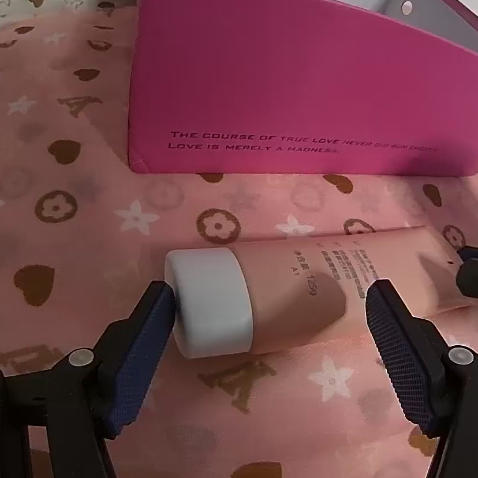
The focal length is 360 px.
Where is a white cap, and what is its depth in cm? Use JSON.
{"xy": [207, 279], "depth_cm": 11.6}
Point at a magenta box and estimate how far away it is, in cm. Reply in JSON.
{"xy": [291, 47], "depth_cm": 13.5}
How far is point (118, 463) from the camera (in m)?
0.09
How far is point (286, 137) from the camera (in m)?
0.18
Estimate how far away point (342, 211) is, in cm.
20.1
